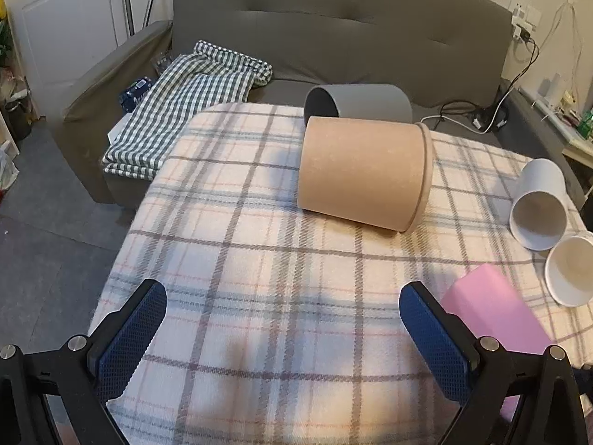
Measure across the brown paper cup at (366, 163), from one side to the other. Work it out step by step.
True span ≈ 7.3 cm
Edges: (360, 221), (371, 120)
Apparent span = √((371 - 360)² + (221 - 120)²) = 102 px
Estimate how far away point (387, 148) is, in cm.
17.6
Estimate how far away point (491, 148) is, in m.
0.34
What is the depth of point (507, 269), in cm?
20.3
